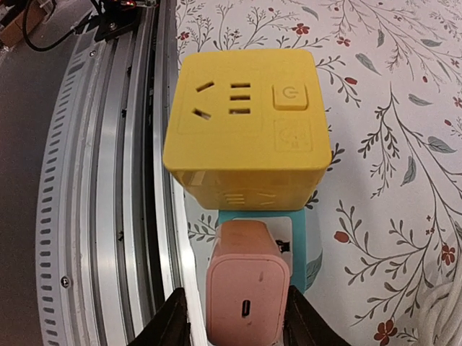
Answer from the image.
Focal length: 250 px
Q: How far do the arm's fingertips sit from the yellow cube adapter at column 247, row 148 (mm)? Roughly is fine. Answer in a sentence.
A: From the end effector fingertips to the yellow cube adapter at column 247, row 148 it is 62mm.
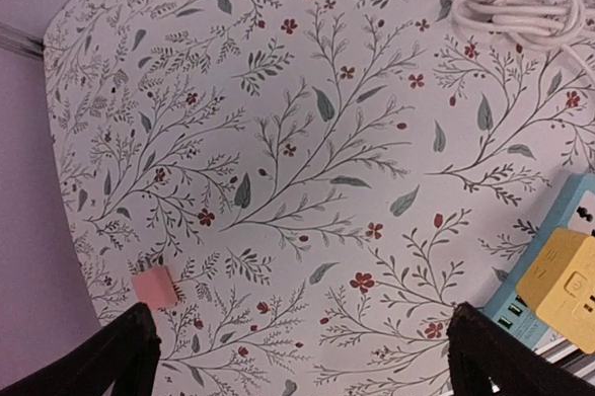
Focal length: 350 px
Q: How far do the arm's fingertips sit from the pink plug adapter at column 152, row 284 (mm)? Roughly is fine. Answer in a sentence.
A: From the end effector fingertips to the pink plug adapter at column 152, row 284 it is 283mm.
